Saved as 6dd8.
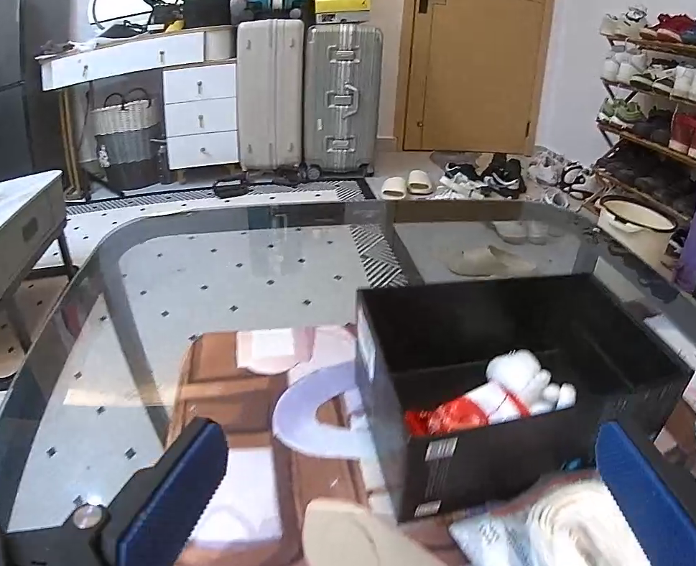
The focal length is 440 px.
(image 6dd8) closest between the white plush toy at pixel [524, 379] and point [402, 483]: Point [402, 483].
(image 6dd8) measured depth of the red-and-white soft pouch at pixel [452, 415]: 23.3cm.
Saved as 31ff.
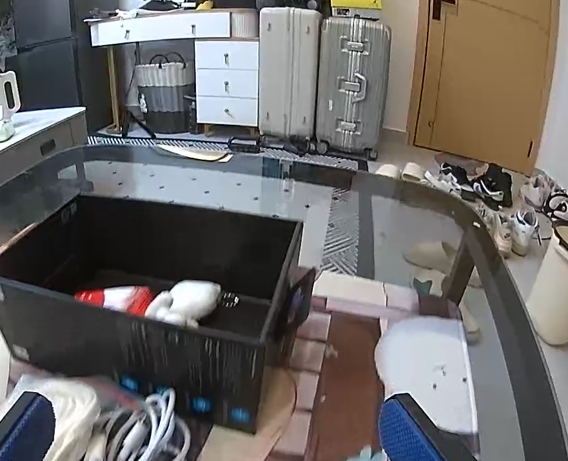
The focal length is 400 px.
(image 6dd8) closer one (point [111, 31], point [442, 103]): Point [111, 31].
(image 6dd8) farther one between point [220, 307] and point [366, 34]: Point [366, 34].
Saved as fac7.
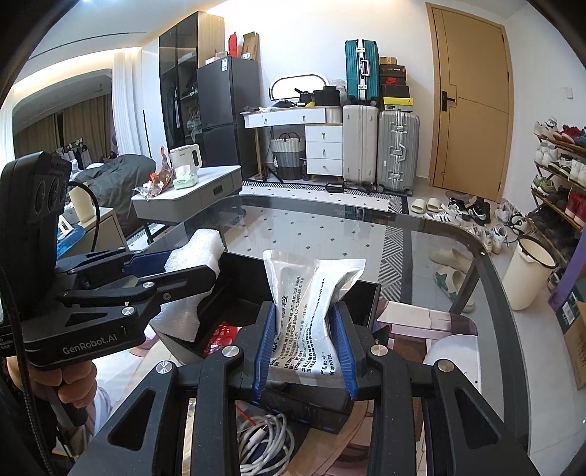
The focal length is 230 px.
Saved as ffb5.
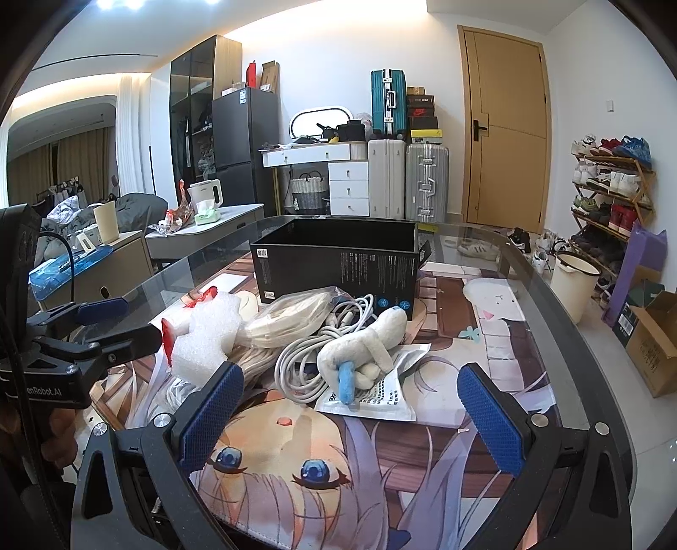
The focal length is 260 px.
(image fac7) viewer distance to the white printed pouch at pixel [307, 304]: 12.1cm.
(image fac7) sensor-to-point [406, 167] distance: 163.9cm.
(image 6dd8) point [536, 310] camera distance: 29.6cm.
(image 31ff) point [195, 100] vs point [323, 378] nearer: Point [323, 378].
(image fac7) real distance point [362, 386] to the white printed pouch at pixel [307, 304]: 6.1cm.
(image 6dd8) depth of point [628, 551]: 13.5cm.
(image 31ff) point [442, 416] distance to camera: 21.9cm.
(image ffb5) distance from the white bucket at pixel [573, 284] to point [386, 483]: 109.7cm.
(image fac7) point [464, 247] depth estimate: 37.7cm.
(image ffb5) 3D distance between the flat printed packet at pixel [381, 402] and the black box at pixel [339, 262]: 13.7cm.
